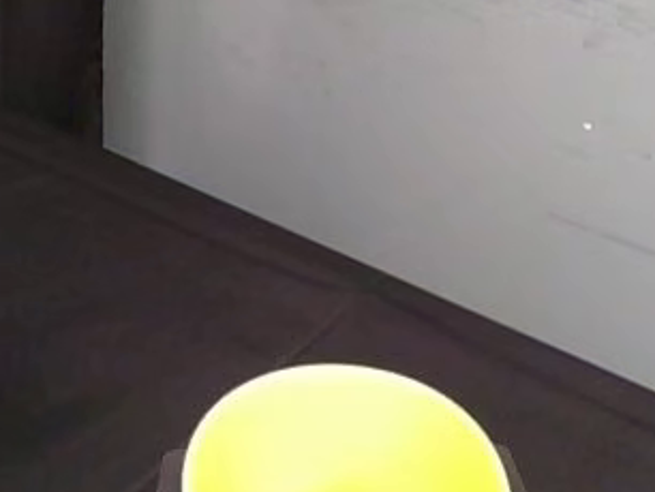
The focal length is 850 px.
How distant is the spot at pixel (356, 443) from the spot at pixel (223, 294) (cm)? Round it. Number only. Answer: 34
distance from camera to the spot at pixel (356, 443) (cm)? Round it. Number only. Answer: 18
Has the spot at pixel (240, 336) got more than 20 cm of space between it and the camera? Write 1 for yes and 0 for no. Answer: 1
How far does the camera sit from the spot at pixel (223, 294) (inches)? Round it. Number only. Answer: 20
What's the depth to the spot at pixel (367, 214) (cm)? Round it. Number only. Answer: 87
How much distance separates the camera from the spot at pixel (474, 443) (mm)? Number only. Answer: 165
